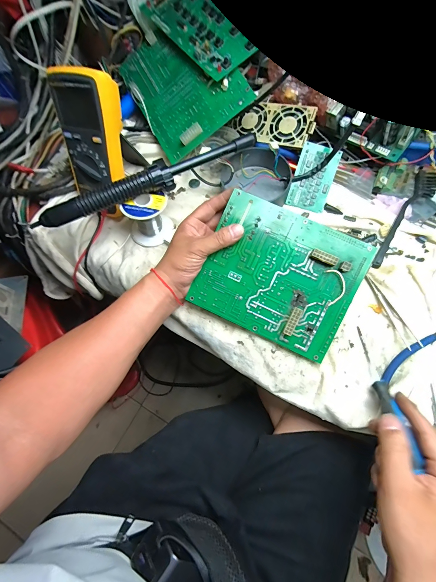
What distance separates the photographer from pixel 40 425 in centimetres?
25.8

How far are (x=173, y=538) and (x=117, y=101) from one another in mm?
517

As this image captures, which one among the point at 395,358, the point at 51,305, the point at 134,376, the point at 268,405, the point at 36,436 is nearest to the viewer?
the point at 36,436

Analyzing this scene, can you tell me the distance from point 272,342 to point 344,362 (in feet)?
0.304

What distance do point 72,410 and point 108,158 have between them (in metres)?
0.314

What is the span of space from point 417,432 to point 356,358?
9.4cm

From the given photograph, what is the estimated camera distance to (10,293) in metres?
0.598

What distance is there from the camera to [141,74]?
460mm

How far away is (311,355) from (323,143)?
14.25 inches

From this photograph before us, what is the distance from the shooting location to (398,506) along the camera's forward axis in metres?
0.231

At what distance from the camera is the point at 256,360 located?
36.5cm

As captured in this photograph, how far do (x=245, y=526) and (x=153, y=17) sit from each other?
766 mm

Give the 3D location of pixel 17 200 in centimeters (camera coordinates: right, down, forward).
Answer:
(-33.6, -15.1, 45.3)

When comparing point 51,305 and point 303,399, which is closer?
point 303,399

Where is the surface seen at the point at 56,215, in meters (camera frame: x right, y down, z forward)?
(-0.199, -0.094, 0.334)

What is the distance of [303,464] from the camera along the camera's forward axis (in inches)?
14.35

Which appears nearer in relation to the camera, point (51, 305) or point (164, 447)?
point (164, 447)

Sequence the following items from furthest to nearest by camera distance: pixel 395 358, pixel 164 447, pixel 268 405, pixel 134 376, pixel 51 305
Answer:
1. pixel 134 376
2. pixel 51 305
3. pixel 268 405
4. pixel 164 447
5. pixel 395 358

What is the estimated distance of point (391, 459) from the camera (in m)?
0.249

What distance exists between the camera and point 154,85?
449 mm

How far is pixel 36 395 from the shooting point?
0.260m

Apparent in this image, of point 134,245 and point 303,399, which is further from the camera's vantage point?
point 134,245

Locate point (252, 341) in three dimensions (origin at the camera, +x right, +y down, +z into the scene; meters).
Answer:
(0.046, 0.067, 0.358)
